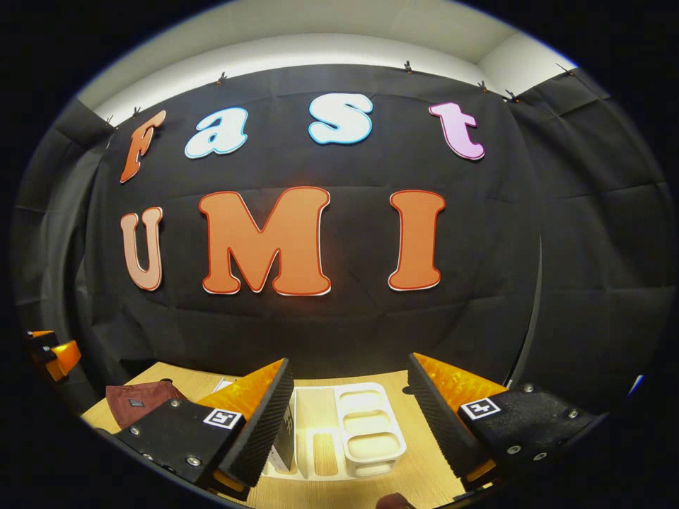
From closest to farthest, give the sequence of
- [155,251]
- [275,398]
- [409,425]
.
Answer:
1. [275,398]
2. [409,425]
3. [155,251]

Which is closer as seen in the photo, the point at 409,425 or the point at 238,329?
the point at 409,425

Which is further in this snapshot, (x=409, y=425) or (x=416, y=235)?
(x=416, y=235)

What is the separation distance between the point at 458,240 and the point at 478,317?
336 millimetres

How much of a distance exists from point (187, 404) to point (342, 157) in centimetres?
67.0

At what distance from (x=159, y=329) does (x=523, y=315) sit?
145.5cm

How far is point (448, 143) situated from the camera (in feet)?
2.066

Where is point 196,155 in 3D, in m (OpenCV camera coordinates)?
(-0.476, -0.382, 0.578)

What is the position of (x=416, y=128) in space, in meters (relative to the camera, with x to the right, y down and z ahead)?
(0.254, -0.479, 0.614)

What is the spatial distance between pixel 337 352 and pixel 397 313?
0.238m

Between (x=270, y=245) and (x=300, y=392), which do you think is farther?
(x=270, y=245)

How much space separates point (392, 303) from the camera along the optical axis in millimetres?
653

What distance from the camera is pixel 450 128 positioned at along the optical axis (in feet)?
2.062

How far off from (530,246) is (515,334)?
42.5cm

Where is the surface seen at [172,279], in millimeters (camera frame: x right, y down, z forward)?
(-530, 86, 575)

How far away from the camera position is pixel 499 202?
2.158 ft

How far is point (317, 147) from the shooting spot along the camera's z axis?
0.593 metres

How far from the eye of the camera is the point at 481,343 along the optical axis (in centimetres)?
69.3

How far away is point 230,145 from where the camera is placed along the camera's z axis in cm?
58.8

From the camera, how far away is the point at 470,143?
638 mm

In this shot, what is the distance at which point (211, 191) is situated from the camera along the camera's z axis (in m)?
0.578

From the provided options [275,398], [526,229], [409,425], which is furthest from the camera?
[526,229]

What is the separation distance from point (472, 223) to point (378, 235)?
340 millimetres
